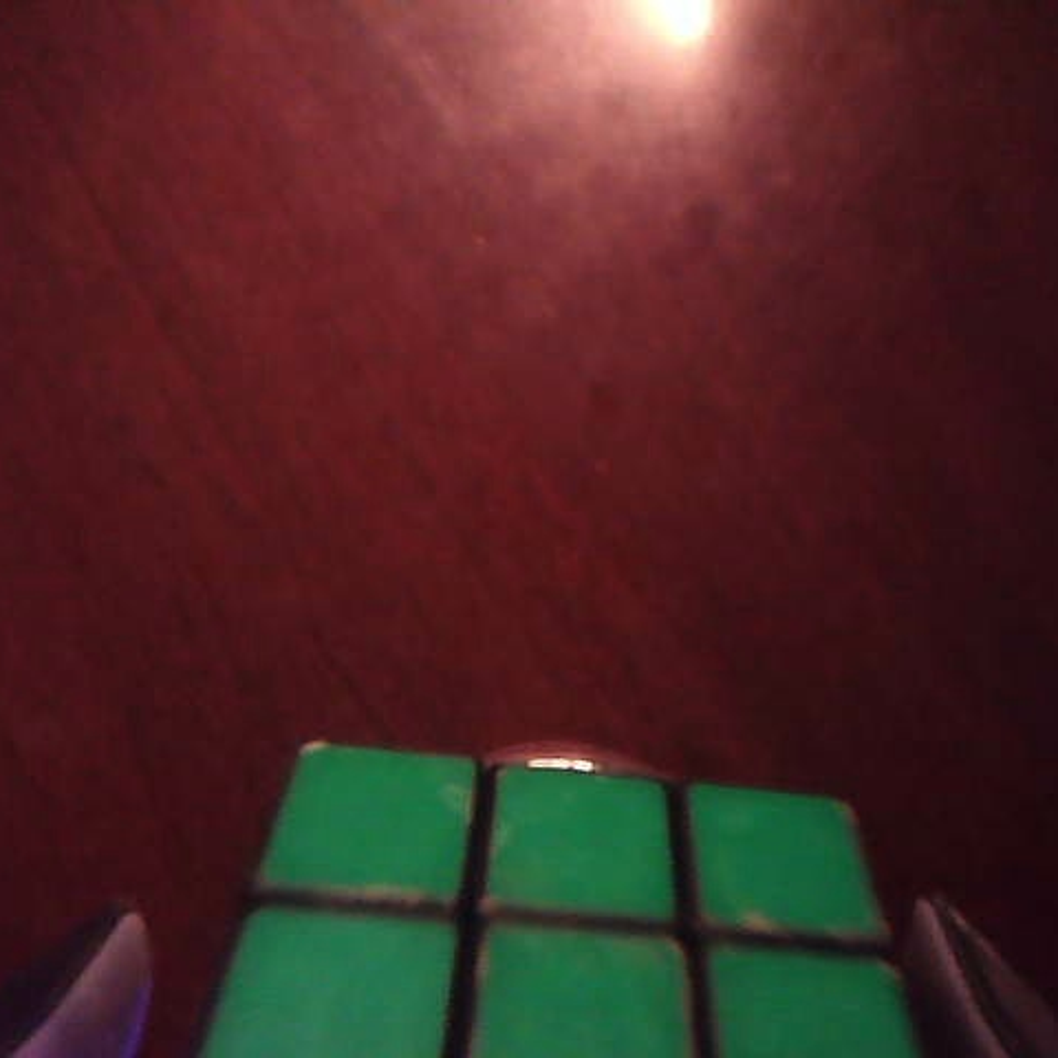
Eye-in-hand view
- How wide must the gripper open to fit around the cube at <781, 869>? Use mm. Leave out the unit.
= 16
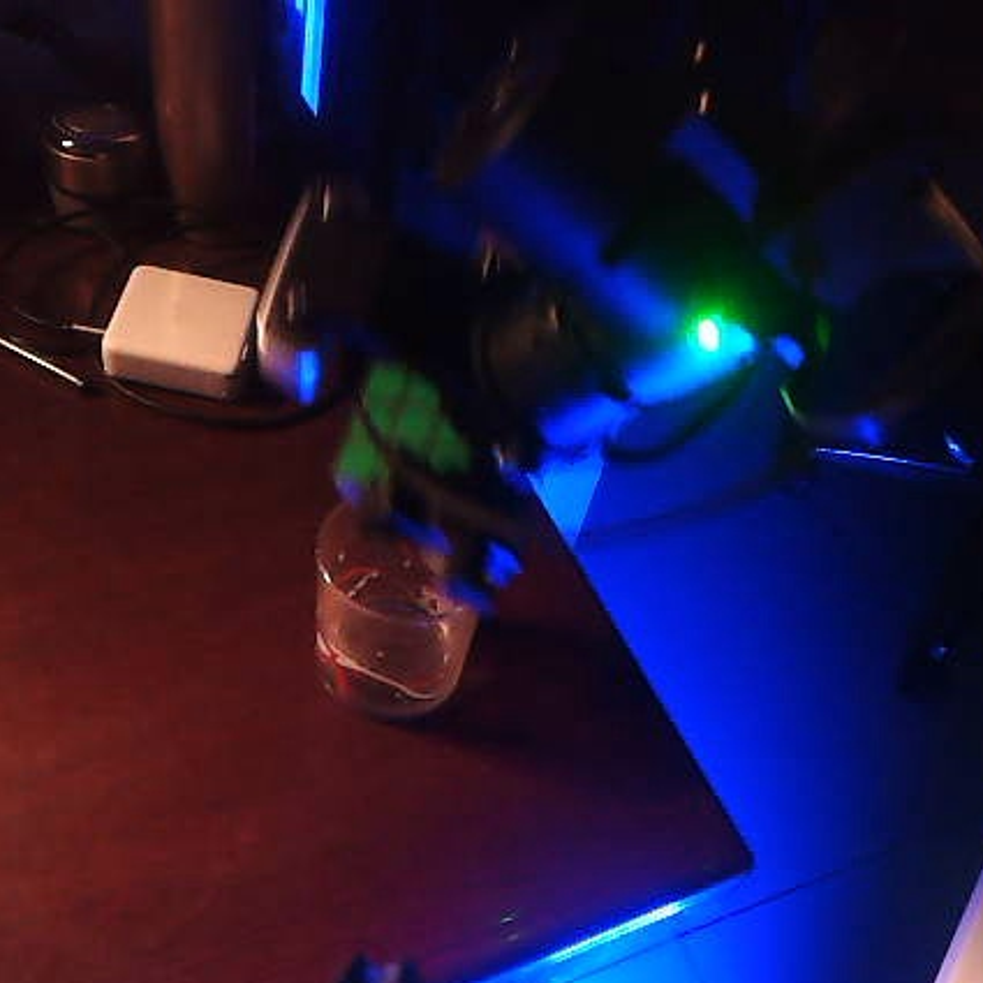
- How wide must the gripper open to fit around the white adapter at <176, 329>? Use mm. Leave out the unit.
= 75
